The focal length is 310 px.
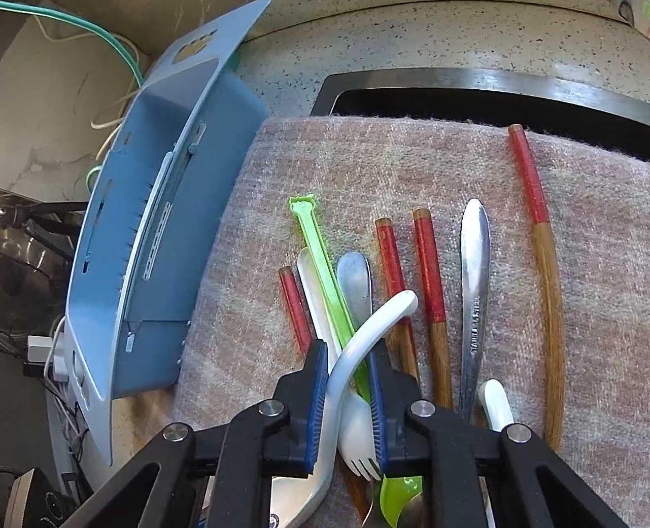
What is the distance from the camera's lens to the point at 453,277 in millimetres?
119

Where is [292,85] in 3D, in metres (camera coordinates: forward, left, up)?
(0.248, 0.031, 0.159)

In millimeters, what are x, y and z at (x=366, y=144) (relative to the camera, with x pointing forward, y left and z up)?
(151, -21, 61)

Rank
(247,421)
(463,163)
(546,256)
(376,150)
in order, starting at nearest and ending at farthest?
(247,421) < (546,256) < (463,163) < (376,150)

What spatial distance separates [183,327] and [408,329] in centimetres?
17.3

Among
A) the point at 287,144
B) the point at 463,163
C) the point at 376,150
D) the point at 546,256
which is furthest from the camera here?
the point at 287,144

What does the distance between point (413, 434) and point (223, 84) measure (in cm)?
20.9

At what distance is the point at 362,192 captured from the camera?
148mm

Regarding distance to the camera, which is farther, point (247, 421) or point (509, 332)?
point (509, 332)

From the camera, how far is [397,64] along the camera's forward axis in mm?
195

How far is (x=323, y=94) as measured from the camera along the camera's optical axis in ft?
0.728

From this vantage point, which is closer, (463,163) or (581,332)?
(581,332)

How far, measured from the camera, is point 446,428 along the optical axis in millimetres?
66

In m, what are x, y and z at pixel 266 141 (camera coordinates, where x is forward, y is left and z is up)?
(0.193, 0.039, 0.080)

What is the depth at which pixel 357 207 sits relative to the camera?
14.8cm

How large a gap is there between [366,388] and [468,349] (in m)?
0.043

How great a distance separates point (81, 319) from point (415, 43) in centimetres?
40.4

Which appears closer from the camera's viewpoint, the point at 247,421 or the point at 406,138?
the point at 247,421

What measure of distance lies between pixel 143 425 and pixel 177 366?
0.120 metres

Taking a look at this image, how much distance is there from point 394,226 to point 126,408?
14.53 inches

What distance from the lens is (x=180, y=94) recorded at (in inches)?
9.75

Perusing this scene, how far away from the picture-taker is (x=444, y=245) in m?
0.123

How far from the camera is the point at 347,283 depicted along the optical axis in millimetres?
142
